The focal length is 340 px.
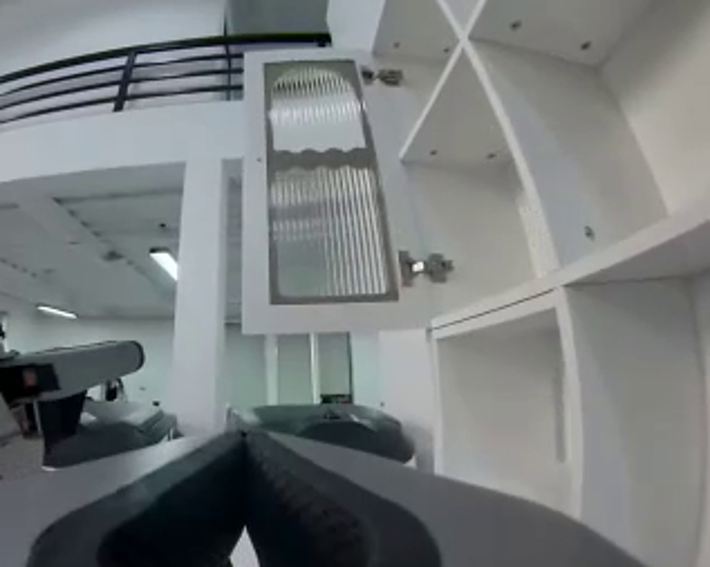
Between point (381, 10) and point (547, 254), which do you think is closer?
point (547, 254)

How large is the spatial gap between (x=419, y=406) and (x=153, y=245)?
3097 millimetres

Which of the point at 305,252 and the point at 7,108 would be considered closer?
the point at 305,252

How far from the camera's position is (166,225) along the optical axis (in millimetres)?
2762

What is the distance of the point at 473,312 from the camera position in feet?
1.50

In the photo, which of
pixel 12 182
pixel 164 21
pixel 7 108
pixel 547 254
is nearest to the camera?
pixel 547 254

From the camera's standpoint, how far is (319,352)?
651.8 cm

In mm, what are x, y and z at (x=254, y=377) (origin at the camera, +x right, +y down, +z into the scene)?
(-1599, 1582, 5316)

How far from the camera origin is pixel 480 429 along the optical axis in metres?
0.54

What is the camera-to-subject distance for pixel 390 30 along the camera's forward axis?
2.207 feet

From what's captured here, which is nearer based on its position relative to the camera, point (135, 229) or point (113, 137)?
point (113, 137)

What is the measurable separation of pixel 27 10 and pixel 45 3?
248 millimetres

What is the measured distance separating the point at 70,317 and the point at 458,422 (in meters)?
6.57

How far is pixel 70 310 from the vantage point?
14.186 ft

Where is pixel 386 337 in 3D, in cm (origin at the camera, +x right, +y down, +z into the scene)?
(14.1, 23.6, 153.6)

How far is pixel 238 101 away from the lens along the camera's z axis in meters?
1.82

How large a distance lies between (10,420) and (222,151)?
1863 millimetres

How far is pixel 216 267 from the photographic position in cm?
154.9

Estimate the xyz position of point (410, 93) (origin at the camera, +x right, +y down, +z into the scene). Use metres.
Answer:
(0.142, -0.415, 0.712)

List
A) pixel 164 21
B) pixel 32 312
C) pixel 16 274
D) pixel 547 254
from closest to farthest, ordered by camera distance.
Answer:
pixel 547 254
pixel 164 21
pixel 16 274
pixel 32 312

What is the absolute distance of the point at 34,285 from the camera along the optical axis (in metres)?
3.48

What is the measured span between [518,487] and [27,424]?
0.67 m

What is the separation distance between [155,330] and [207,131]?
14.868 ft
